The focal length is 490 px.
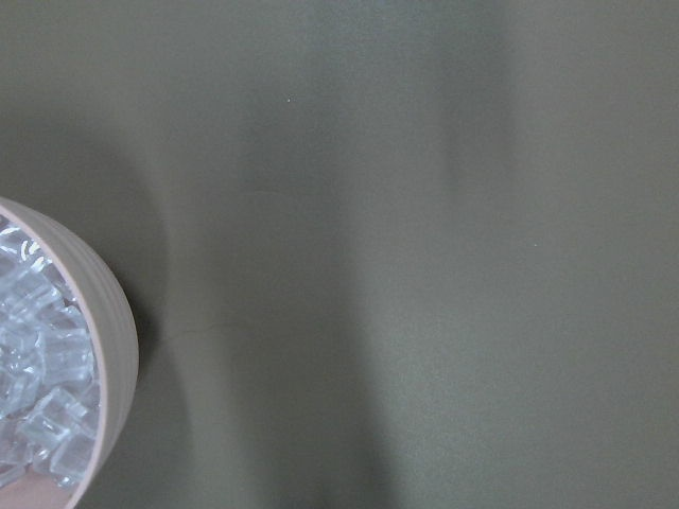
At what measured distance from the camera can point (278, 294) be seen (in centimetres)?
31.9

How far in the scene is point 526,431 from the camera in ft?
1.02

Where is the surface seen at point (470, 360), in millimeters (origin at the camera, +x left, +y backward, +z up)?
(-82, -310, -68)

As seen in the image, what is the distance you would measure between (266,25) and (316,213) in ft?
0.39

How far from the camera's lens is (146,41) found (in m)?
0.31

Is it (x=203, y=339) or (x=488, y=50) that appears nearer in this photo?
(x=488, y=50)

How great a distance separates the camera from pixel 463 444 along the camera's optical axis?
0.32 m

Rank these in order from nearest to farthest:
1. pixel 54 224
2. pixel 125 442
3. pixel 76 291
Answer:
pixel 76 291, pixel 54 224, pixel 125 442

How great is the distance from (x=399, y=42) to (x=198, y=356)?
23.8cm

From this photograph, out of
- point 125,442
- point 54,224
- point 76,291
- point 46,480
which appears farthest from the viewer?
point 125,442

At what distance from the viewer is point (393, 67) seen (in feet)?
0.98

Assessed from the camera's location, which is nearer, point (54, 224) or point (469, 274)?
point (54, 224)

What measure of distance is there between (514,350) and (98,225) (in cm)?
28.2

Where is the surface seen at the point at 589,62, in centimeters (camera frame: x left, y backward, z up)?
(-14.5, -28.6, 11.2)

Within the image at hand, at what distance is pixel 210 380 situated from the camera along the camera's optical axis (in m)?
0.33

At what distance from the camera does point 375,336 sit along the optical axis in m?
0.32

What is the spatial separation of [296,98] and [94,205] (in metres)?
0.15

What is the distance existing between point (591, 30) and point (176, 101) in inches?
10.02

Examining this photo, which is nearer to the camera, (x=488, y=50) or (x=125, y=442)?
(x=488, y=50)

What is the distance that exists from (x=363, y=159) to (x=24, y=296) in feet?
0.69

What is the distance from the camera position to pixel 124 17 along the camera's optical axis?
1.023 ft

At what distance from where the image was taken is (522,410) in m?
0.31

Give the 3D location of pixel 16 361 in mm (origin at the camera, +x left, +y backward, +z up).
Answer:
(185, -278, -62)
